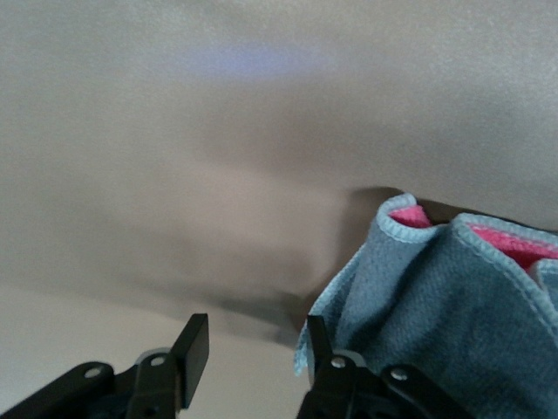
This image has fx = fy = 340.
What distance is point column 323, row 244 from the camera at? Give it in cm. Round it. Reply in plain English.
It's roughly 15 cm from the lens.
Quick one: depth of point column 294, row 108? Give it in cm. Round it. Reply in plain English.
About 13 cm from the camera.
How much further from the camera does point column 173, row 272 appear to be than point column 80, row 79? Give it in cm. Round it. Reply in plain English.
Around 4 cm deeper.
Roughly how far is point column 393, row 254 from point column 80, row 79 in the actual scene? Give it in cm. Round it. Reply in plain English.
They're about 14 cm apart.
